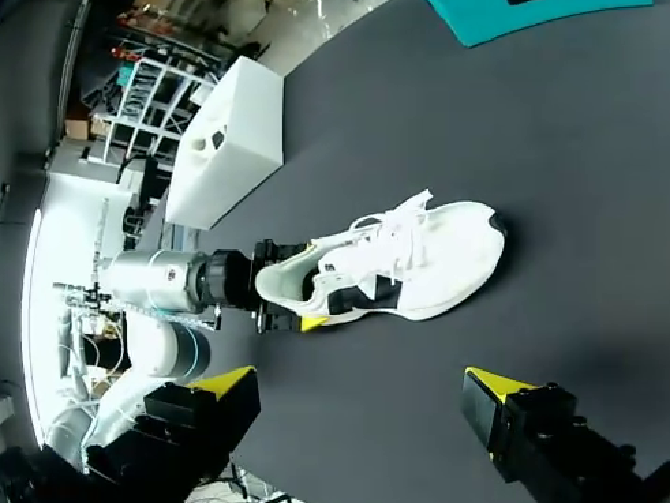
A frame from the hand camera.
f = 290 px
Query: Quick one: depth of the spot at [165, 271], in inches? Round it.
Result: Roughly 15 inches.
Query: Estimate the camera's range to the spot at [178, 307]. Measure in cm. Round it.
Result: Roughly 38 centimeters.
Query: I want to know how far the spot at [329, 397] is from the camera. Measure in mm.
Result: Roughly 398 millimeters.
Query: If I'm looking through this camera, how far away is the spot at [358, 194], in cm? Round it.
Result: Roughly 42 centimeters.
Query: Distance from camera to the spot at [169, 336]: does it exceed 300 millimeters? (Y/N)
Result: Y.
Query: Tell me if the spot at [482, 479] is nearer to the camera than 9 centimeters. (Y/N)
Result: N.
